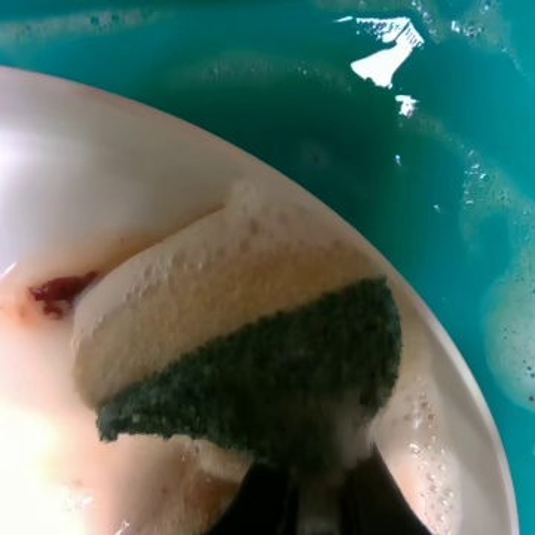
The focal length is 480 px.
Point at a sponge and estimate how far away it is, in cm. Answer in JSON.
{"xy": [237, 329], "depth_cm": 8.0}
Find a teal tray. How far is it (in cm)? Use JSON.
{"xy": [237, 64], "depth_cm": 8.3}
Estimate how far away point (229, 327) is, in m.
0.08
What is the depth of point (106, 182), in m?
0.08
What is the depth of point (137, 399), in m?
0.08
